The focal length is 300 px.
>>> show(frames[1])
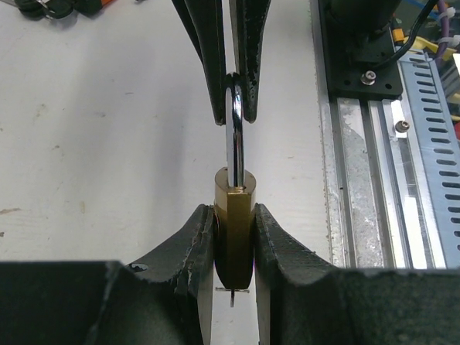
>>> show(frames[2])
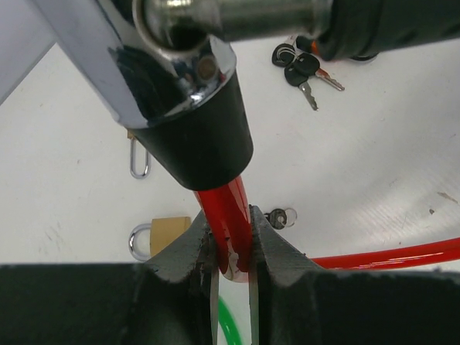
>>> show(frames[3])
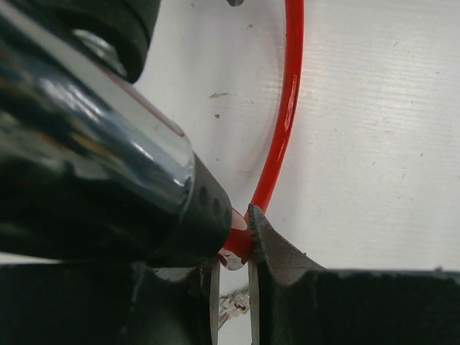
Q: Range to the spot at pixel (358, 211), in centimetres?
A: 24.4 centimetres.
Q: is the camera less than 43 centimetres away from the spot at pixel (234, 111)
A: Yes.
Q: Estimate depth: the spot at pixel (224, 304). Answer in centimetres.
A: 27.0 centimetres.
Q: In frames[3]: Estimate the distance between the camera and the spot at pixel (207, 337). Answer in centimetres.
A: 7.7 centimetres.
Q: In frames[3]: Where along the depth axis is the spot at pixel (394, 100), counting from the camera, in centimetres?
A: 22.6 centimetres.
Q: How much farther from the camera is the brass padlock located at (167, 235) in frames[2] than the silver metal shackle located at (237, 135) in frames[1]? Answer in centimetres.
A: 18.5 centimetres.
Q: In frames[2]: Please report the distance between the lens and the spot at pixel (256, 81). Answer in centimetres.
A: 31.2 centimetres.
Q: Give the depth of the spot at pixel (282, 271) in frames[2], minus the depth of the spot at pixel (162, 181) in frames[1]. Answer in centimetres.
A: -16.2 centimetres.
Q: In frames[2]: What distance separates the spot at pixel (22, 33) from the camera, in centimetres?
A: 41.7 centimetres.
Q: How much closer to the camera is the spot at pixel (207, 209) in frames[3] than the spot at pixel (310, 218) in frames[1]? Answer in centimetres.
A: 14.9 centimetres.
